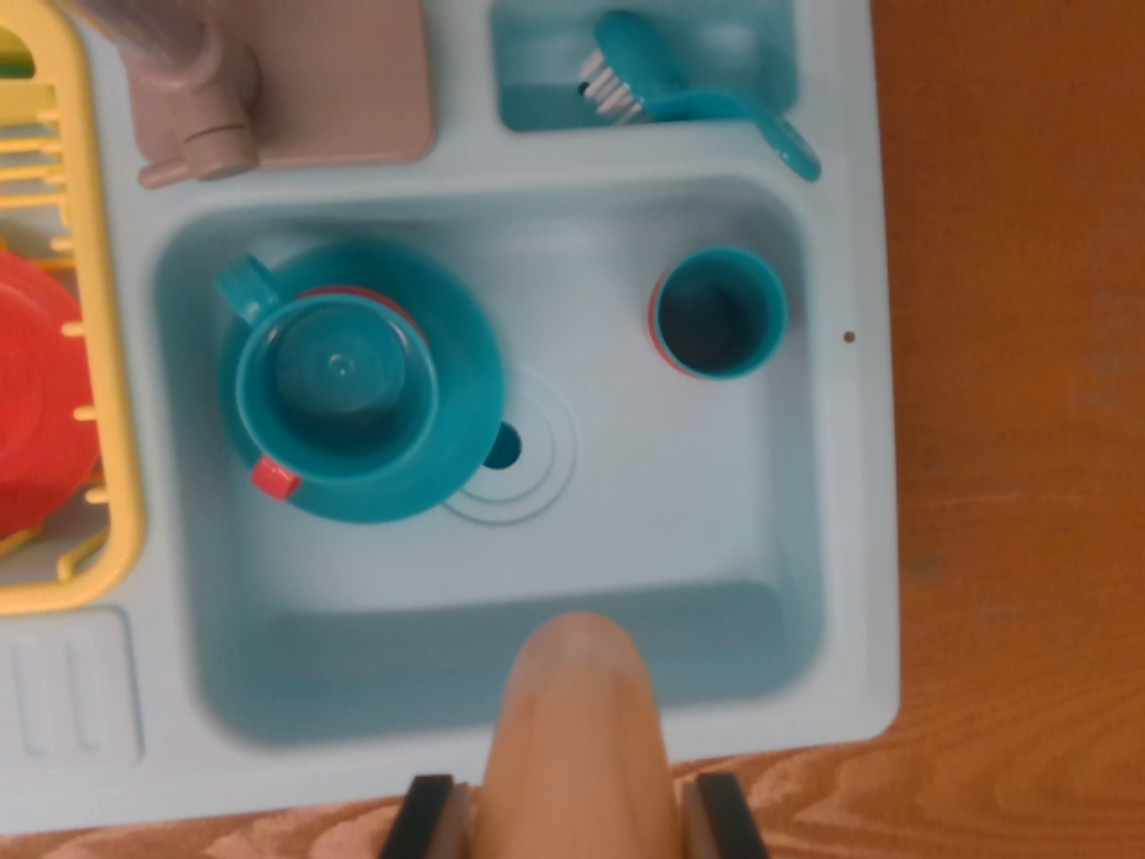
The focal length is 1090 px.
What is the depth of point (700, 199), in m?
0.372
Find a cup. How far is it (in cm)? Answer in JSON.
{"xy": [335, 383], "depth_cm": 36.8}
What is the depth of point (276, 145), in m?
0.310
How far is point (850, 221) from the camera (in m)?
0.341
